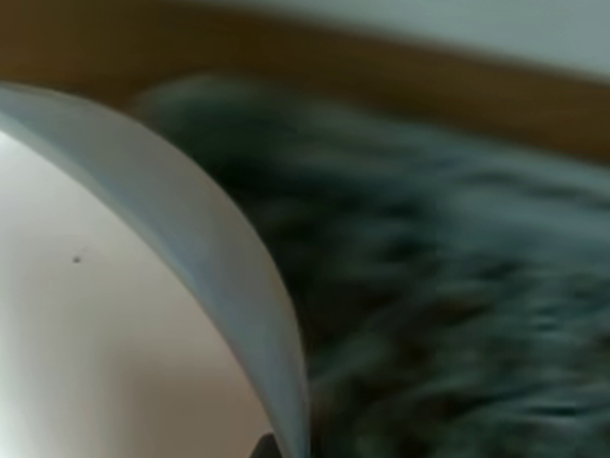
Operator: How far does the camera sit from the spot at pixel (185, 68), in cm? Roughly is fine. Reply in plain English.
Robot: The spot at pixel (185, 68) sits 45 cm from the camera.
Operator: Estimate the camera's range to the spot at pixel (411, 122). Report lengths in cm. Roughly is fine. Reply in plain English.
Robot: The depth of the spot at pixel (411, 122) is 46 cm.
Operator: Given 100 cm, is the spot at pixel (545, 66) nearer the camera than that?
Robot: yes
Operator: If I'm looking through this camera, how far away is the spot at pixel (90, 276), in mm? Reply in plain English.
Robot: Looking through the camera, the spot at pixel (90, 276) is about 134 mm away.
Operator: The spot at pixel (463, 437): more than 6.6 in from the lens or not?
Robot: yes
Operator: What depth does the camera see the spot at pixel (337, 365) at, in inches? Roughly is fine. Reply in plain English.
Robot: The estimated depth of the spot at pixel (337, 365) from the camera is 15 in.
